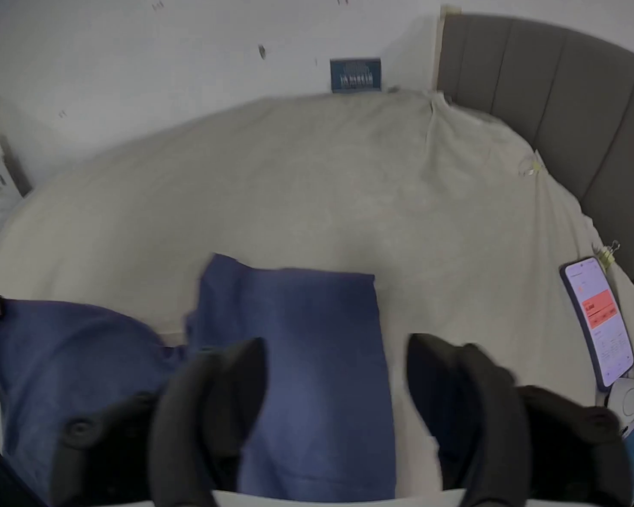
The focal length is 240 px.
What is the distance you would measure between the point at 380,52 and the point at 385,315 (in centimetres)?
84.8

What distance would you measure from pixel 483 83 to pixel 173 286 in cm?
70.2

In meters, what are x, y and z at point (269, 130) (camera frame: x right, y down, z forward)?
(-0.105, -0.258, 0.468)

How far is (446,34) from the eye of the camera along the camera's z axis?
0.448m

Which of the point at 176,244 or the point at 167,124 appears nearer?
the point at 176,244

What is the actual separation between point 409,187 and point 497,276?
157 mm

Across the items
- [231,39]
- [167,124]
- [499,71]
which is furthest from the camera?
[167,124]

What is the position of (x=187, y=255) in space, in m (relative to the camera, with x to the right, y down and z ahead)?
(-0.157, 0.005, 0.270)

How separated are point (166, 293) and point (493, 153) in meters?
0.517

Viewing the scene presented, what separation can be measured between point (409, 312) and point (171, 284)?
24.9 centimetres

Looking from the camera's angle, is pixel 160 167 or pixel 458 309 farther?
pixel 160 167

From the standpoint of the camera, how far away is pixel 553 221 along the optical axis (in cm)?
21.4

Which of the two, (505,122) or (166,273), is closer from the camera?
(166,273)

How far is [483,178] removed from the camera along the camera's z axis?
11.25 inches

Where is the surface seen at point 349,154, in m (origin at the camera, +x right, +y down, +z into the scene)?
(0.049, -0.155, 0.359)

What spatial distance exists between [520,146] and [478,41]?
1.080 feet

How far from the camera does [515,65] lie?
0.872 feet

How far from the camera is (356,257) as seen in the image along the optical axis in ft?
0.787

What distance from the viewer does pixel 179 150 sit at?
1.575ft

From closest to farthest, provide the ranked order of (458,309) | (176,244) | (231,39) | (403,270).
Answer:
(458,309) → (403,270) → (176,244) → (231,39)

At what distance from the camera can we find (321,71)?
2.180ft

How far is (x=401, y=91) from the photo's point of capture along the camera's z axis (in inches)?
22.37

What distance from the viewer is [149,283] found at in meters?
0.250
